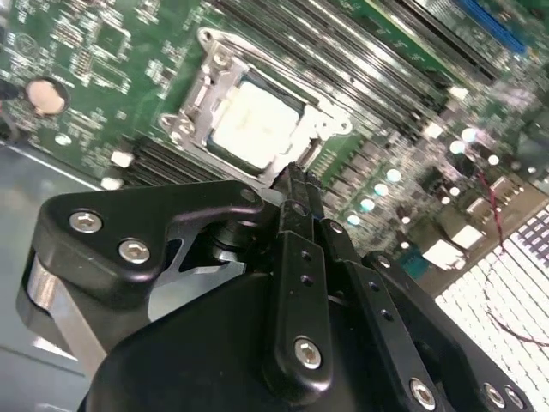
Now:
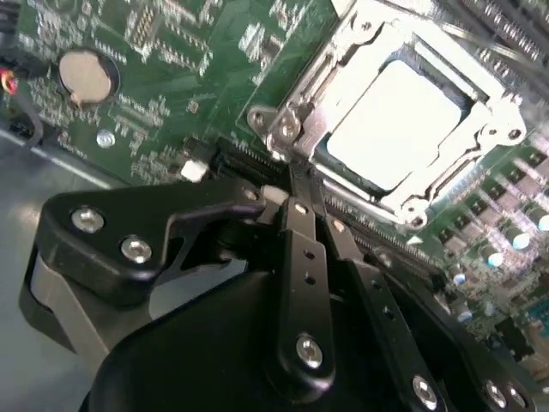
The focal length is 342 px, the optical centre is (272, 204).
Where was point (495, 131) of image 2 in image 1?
[327, 125]
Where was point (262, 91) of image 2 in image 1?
[166, 103]
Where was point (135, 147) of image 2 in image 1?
[85, 144]
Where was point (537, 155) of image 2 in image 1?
[363, 140]
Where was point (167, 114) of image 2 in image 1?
[105, 121]
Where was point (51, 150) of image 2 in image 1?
[24, 148]
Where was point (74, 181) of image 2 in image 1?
[42, 170]
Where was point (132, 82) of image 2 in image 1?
[78, 100]
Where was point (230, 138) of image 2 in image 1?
[149, 136]
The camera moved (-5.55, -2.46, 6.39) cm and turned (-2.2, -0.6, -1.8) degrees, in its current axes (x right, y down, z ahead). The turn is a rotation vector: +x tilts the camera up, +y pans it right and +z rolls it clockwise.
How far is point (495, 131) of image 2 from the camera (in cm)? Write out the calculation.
Match in image 1: (327, 125)
Lens distortion: small
Without the rotation = (327, 125) rotated by (2.2, 0.6, 1.8) degrees = (334, 113)
Disparity in x = 334 - 495 = -161 px
Pixels from centre = 334 - 272 = 62 px
Depth = (focal length * move right - pixels from centre * move ahead) / disparity = (342 * (-5.55) - 62 * 6.39) / (-161) = (-1898.1 - 396.18) / (-161) = -2294.28 / (-161) = 14.3 cm
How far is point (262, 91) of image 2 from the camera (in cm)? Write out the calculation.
Match in image 1: (166, 103)
Lens distortion: small
Without the rotation = (166, 103) rotated by (2.2, 0.6, 1.8) degrees = (172, 86)
Disparity in x = 172 - 262 = -90 px
Pixels from centre = 172 - 272 = -100 px
Depth = (focal length * move right - pixels from centre * move ahead) / disparity = (342 * (-5.55) - (-100) * 6.39) / (-90) = (-1898.1 - (-639)) / (-90) = -1259.1 / (-90) = 14.0 cm
